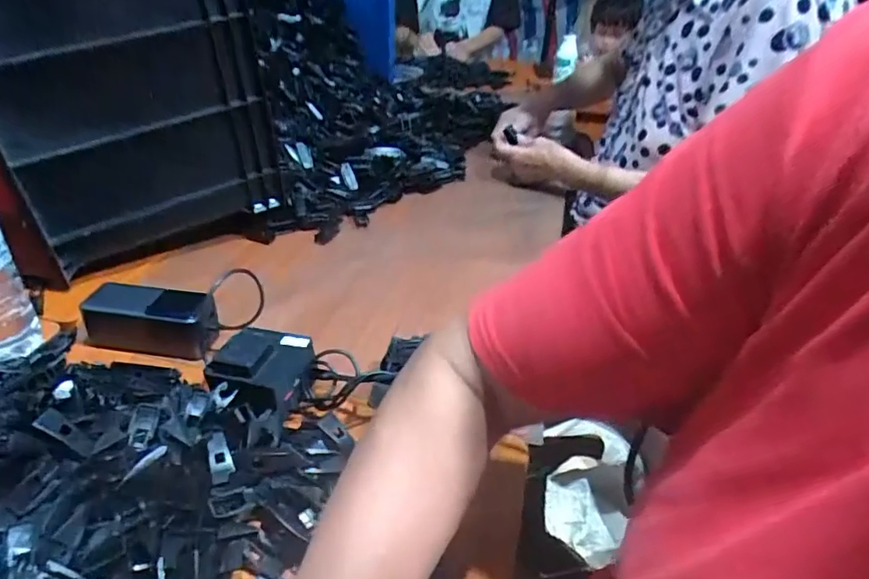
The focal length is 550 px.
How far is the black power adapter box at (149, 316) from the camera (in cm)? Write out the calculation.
Edge pixels: (79, 308), (219, 324)
Real size ≈ 14.5 cm
Size in the image = √((219 - 79)² + (324 - 308)²) = 141 px
Depth = focal length × real size / size in the image = 550 × 14.5 / 141 = 56.6 cm
